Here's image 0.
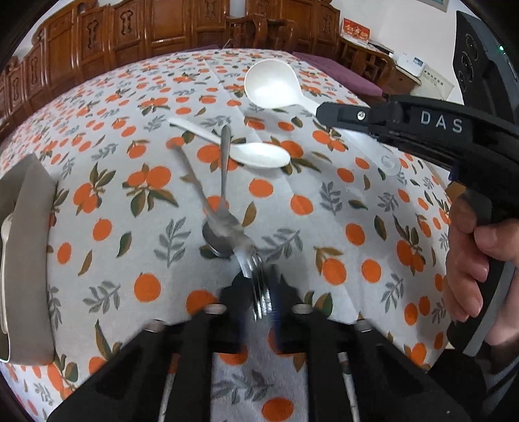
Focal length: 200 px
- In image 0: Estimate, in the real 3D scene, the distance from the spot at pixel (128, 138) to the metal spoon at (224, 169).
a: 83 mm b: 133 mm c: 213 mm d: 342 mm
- b
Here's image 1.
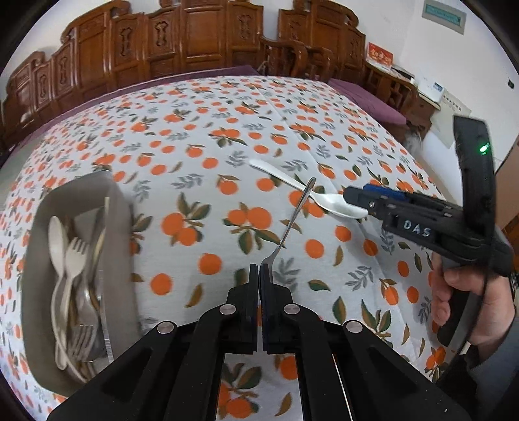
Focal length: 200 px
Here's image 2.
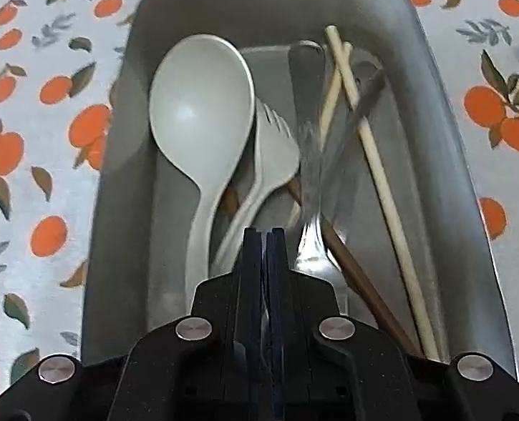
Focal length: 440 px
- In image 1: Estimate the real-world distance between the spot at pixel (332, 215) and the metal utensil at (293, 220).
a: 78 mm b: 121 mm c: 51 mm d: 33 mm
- c
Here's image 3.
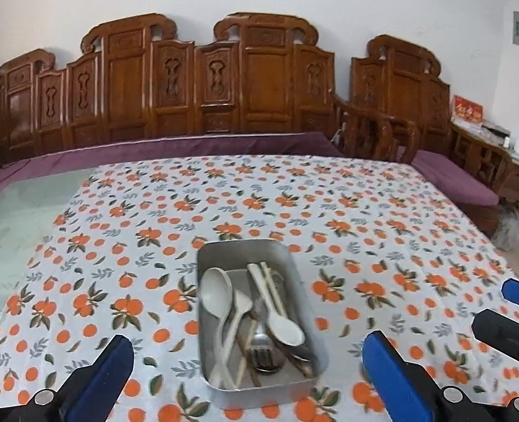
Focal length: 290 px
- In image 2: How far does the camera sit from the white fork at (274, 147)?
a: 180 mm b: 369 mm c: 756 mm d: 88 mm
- a
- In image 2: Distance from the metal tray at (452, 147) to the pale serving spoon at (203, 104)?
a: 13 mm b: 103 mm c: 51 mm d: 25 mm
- b
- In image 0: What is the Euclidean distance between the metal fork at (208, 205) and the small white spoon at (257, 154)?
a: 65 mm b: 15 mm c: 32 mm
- a
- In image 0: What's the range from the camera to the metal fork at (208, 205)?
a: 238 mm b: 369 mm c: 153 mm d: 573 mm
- c
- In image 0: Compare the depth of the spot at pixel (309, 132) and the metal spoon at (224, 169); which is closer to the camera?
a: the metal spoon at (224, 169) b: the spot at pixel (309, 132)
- a
